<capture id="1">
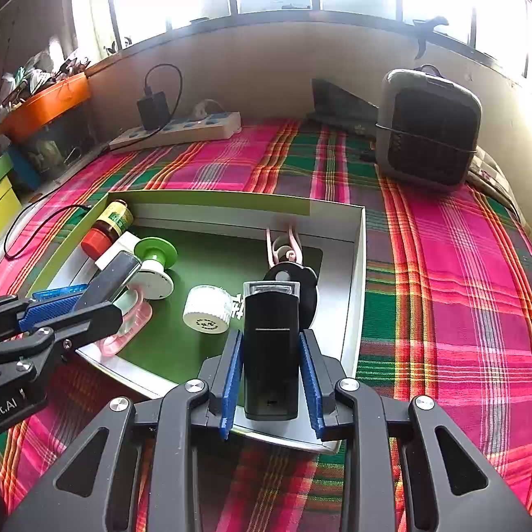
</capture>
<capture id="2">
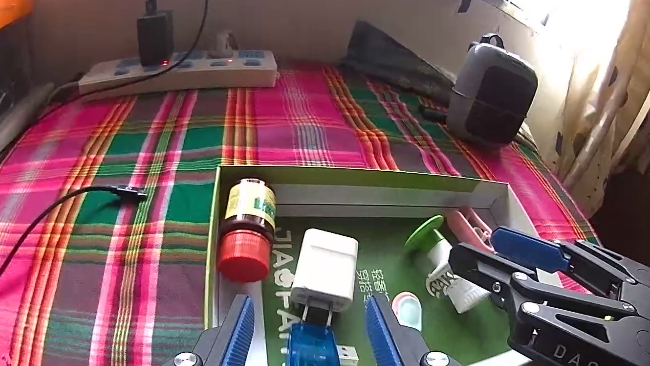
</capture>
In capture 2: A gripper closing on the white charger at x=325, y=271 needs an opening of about 33mm.
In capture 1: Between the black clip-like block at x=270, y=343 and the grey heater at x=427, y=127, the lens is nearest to the black clip-like block.
